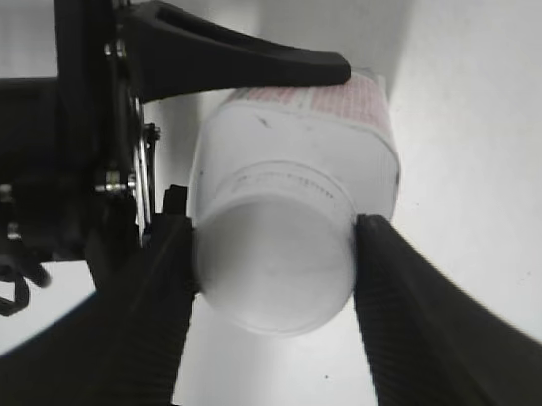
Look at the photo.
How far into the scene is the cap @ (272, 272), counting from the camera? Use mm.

I'd say 107 millimetres.

